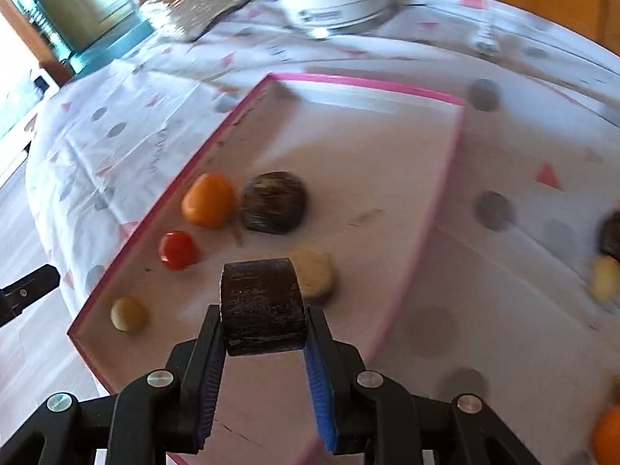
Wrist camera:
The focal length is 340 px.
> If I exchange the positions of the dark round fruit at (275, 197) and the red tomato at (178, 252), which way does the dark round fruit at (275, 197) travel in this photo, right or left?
left
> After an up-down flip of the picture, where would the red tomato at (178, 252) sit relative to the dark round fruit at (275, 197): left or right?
left
